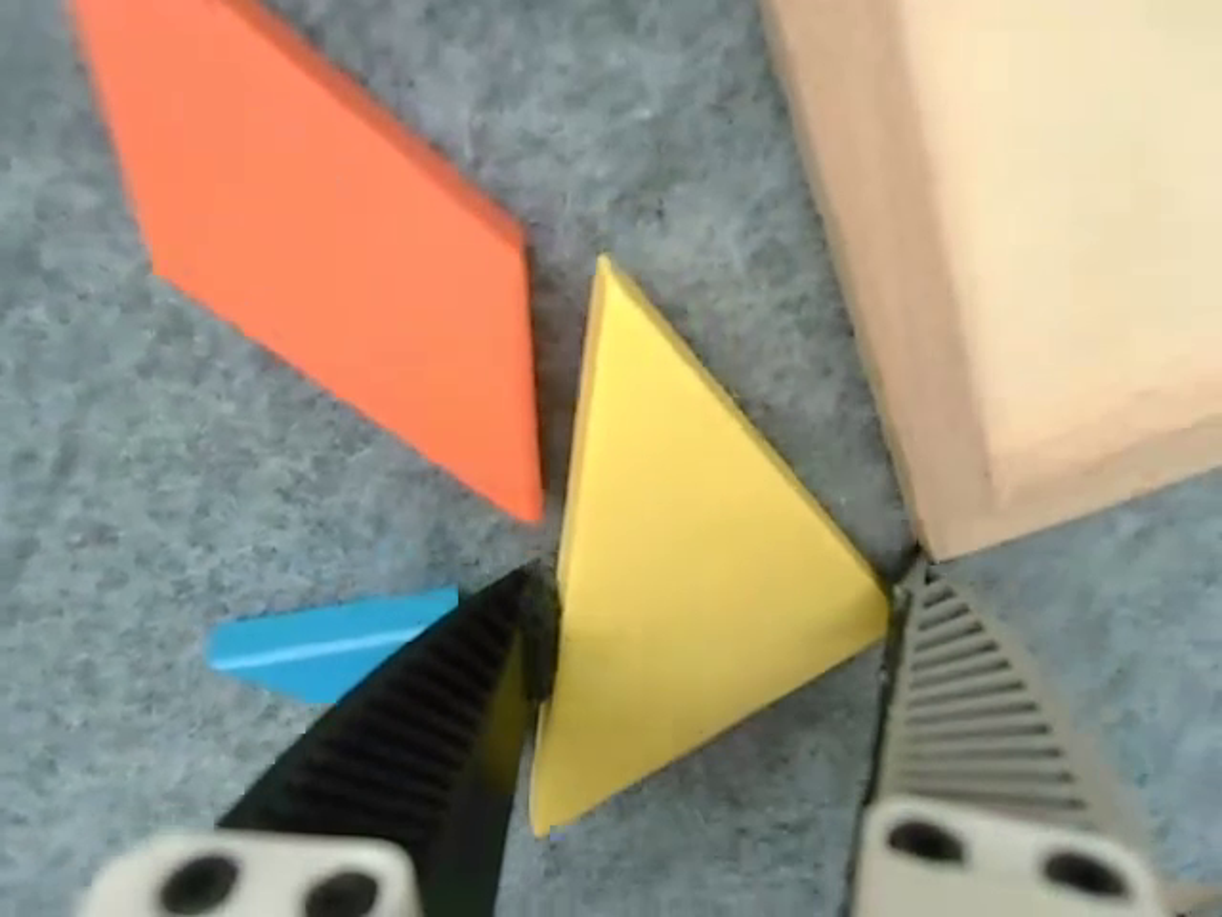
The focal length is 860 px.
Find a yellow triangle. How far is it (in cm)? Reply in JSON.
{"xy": [688, 575], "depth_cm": 11.0}
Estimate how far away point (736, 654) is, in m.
0.12
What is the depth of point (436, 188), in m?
0.08
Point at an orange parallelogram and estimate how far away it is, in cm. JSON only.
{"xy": [327, 251], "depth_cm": 8.1}
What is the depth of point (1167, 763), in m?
0.16
